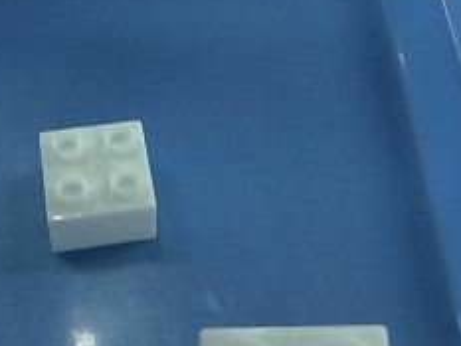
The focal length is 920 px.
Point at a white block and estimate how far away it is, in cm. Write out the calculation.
Location: (97, 180)
Opposite edges: (90, 127), (105, 243)
Span in pixels = √((105 - 90)² + (243 - 127)²) = 117 px
Actual span ≈ 3.6 cm
Distance = focal length × actual span / span in pixels = 920 × 3.6 / 117 = 28.3 cm
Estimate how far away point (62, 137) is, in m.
0.280
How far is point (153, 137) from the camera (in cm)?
30.9
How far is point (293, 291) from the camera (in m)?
0.276
